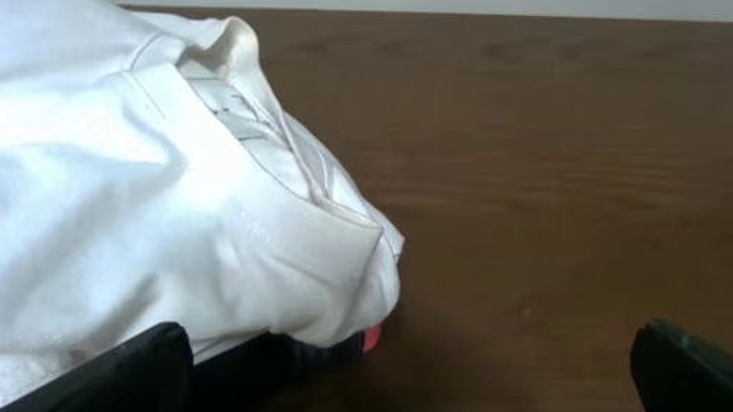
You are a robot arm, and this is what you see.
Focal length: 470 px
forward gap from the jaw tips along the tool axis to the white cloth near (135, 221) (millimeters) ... 54
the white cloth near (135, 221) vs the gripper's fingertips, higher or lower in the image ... higher
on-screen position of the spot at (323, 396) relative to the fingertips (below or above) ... below
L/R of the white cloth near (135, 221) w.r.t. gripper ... left
